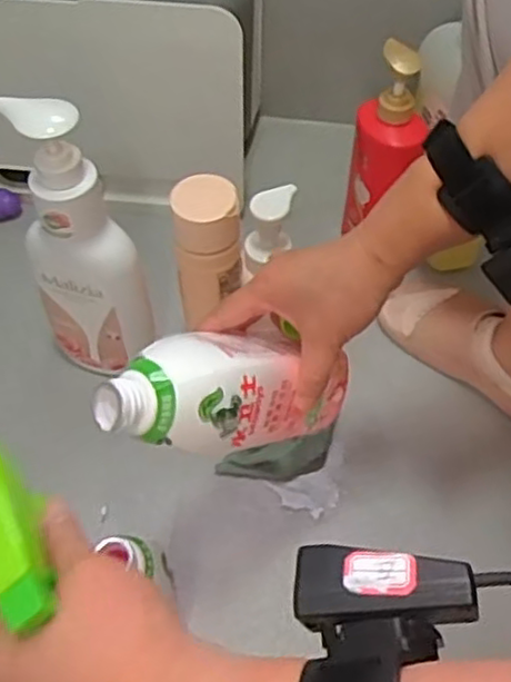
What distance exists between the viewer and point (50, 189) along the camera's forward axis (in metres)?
0.553

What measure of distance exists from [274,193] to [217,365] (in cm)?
29.0

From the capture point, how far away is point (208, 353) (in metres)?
0.424

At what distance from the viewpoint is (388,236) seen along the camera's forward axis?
0.410 metres

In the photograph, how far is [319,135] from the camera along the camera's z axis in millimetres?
975

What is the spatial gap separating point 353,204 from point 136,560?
464mm

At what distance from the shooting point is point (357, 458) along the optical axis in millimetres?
705

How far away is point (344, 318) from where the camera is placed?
431 mm

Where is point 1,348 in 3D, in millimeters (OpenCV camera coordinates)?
(-275, 5, 802)

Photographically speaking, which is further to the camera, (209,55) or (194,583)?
(209,55)

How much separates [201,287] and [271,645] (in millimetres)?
296

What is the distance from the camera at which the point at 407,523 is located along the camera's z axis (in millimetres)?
677

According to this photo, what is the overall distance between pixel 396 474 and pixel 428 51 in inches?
16.61

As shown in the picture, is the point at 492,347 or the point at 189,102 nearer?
the point at 492,347

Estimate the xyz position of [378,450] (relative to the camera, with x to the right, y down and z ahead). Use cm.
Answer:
(12.0, 10.1, 71.2)

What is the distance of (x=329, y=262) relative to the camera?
0.427 meters

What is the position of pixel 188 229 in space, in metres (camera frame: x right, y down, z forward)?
(-0.054, -0.092, 0.581)

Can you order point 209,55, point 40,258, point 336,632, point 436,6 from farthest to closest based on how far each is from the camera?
point 436,6, point 209,55, point 40,258, point 336,632

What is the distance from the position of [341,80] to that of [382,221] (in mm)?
595

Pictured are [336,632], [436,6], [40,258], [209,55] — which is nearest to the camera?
[336,632]

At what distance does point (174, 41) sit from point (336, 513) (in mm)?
480

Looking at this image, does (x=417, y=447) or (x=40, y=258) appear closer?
(x=40, y=258)

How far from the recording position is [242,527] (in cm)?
66.6
